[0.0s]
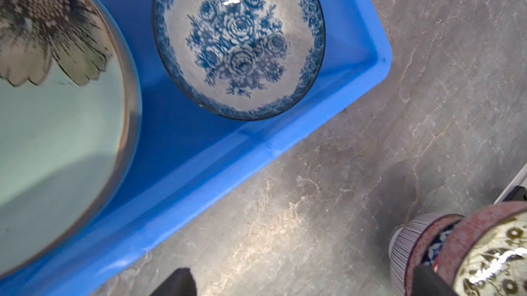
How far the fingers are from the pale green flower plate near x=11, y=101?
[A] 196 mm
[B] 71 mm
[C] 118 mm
[A]
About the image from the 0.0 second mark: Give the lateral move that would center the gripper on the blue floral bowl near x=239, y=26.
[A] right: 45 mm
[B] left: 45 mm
[B]
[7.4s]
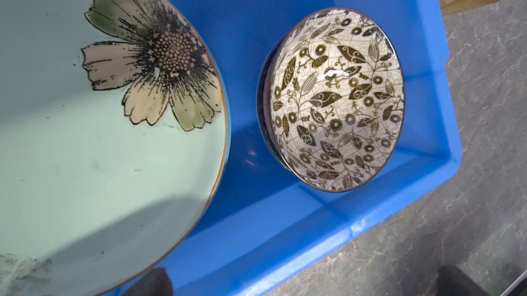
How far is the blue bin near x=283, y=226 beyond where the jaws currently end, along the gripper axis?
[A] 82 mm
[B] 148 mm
[A]
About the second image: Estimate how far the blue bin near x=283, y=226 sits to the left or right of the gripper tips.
left: 8 mm
